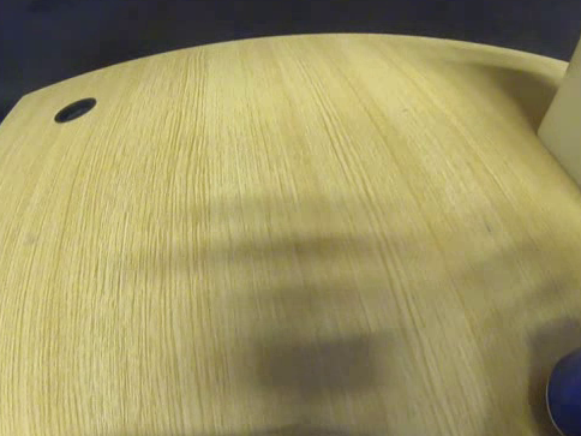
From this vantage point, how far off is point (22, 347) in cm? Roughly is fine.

17cm

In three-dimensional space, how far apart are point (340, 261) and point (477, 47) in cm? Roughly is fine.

43cm

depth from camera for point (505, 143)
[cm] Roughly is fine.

28cm

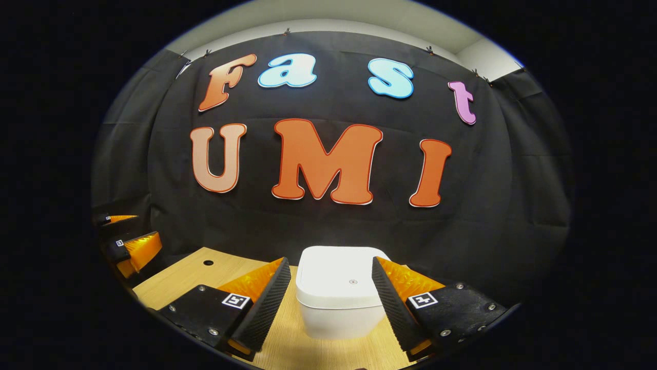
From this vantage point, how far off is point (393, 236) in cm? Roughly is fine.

61cm

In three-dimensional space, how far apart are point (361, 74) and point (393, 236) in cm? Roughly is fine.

74cm

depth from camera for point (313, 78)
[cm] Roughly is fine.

47cm

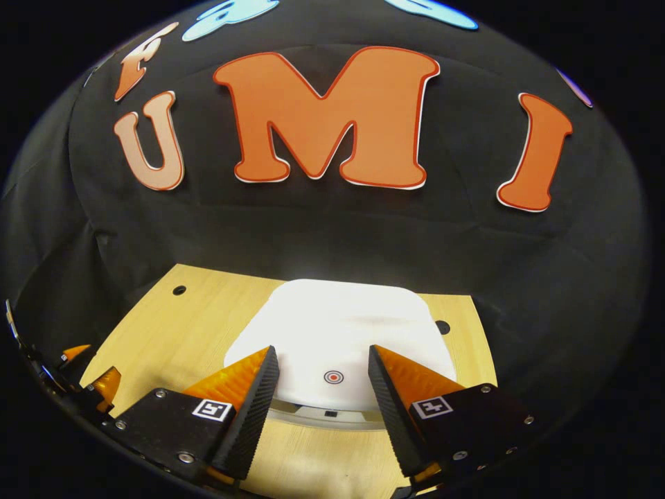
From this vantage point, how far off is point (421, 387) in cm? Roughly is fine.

8cm

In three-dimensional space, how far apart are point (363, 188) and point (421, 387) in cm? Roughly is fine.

33cm

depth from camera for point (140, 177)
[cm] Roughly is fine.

37cm

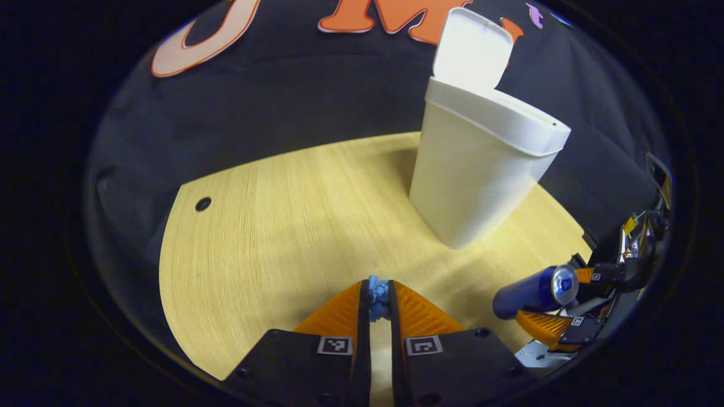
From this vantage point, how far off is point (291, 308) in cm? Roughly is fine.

23cm

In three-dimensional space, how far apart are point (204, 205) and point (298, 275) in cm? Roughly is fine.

30cm

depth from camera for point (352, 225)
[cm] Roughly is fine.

35cm

